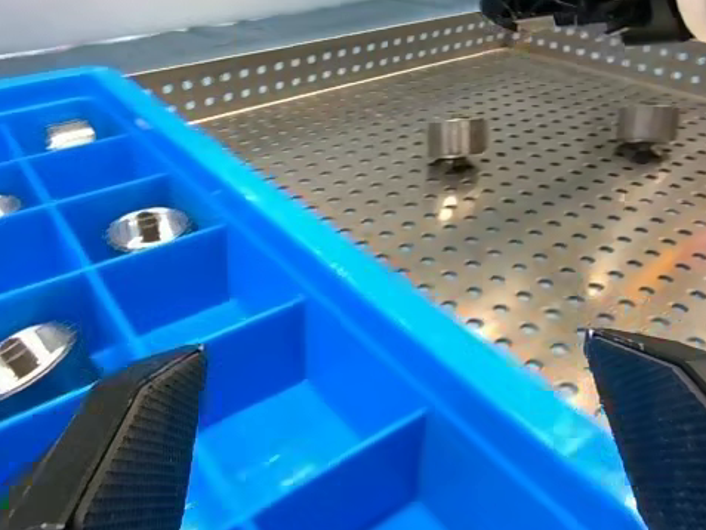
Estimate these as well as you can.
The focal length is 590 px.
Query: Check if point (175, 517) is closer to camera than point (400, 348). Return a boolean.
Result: true
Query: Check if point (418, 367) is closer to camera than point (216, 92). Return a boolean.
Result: true
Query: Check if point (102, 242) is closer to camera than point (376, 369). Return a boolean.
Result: false
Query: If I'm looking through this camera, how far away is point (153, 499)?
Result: 3.0 inches
